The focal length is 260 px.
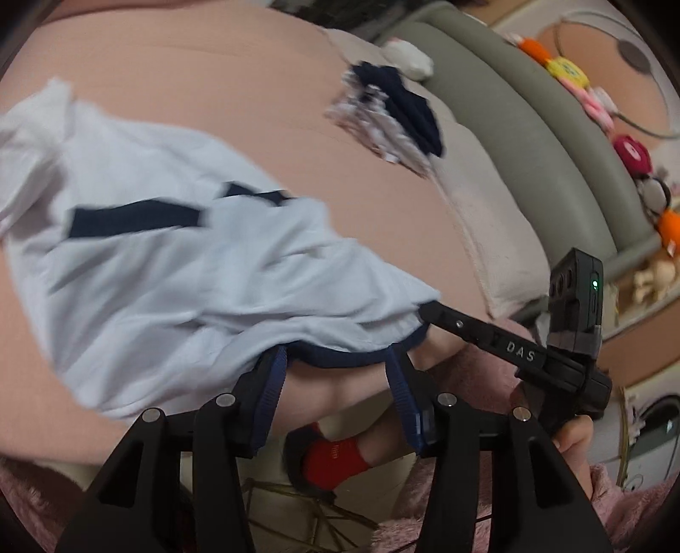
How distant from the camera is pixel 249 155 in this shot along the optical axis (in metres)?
0.242

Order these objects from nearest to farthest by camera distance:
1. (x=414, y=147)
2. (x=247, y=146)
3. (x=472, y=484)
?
1. (x=472, y=484)
2. (x=247, y=146)
3. (x=414, y=147)

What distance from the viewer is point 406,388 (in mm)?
88

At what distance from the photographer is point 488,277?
0.399 metres

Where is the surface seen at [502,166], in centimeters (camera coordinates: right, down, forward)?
(59.1, -40.9, 72.1)

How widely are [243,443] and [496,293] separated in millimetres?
447

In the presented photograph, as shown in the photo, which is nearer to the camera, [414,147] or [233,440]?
[233,440]

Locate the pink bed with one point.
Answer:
[212, 85]

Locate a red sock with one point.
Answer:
(335, 460)

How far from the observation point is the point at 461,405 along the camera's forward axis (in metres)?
0.074

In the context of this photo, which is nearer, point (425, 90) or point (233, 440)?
point (233, 440)

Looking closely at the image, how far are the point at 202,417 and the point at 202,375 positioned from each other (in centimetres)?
5.5

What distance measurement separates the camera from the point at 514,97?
0.636m

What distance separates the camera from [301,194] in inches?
10.26

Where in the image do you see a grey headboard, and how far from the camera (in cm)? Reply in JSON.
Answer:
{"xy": [531, 141], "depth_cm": 63.1}

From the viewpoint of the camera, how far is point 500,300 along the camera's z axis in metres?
0.393

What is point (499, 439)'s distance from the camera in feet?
0.204

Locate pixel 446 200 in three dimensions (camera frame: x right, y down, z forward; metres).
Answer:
(0.218, -0.160, 0.466)

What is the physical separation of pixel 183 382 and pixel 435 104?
42.54 inches

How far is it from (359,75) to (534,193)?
2.442 ft
